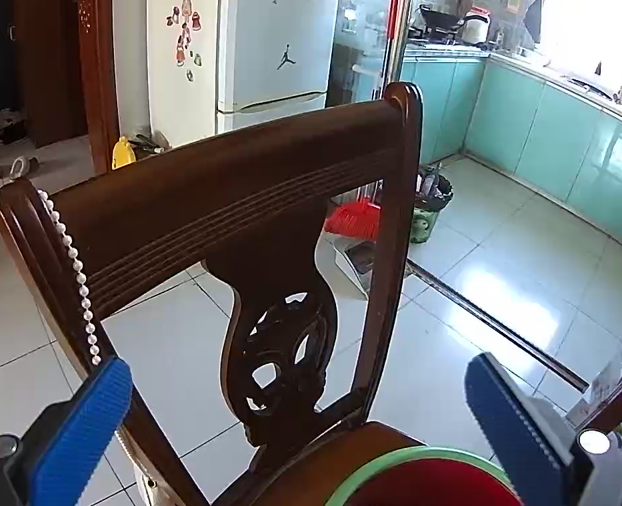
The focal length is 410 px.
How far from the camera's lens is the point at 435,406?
1173 mm

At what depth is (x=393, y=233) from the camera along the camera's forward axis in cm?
48.7

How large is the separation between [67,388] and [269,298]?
1046mm

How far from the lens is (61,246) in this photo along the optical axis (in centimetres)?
19.7

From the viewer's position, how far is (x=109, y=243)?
0.755 feet

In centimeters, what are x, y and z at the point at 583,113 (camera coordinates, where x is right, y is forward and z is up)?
(166.3, 199.5, 82.8)

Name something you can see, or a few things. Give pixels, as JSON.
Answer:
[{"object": "white bead string", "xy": [79, 276]}]

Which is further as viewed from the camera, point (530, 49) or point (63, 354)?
point (530, 49)

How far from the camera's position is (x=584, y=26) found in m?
2.065

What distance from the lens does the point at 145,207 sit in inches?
9.71

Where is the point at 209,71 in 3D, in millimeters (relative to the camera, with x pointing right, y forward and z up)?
(-316, 1173, 569)

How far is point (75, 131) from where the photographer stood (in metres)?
2.365

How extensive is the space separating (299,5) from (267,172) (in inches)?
43.38

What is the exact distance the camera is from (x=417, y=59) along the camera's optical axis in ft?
5.895

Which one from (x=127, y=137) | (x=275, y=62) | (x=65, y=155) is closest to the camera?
(x=275, y=62)

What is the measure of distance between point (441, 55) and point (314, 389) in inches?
78.00

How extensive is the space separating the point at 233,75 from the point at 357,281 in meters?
0.858

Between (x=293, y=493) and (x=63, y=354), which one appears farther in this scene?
(x=63, y=354)
